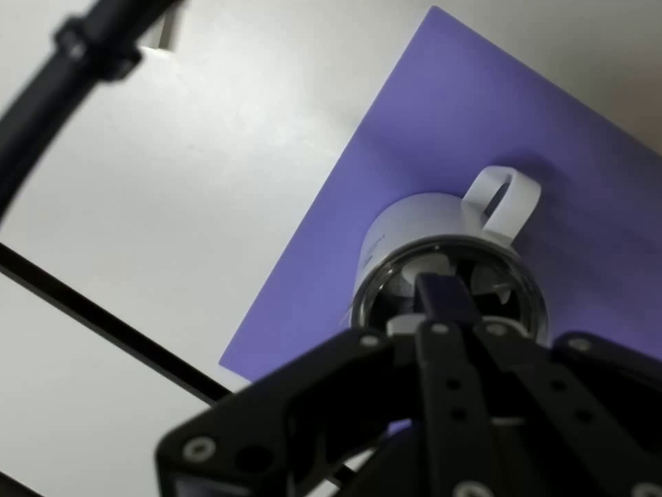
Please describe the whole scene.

A white mug with a handle and a shiny, dark rim is on a flat purple sheet, which rests on a pale surface. A black mechanical gripper with visible screws covers the lower part of the view. A black rod or cable crosses the upper left corner, and a dark line runs diagonally across the pale surface.

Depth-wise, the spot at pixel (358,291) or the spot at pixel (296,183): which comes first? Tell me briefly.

The spot at pixel (358,291), it seems.

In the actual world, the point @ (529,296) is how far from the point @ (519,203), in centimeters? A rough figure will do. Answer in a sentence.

It's about 4 cm.

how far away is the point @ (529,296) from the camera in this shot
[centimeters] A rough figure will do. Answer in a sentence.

That's 21 cm.

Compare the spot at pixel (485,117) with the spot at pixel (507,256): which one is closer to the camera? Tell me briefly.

Closer: the spot at pixel (507,256)

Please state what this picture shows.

The picture shows a white mug with a dark metallic rim lying on a purple sheet, partly hidden by a black gripper.

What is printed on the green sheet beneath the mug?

The sheet is purple, not green, and no print is visible on it.

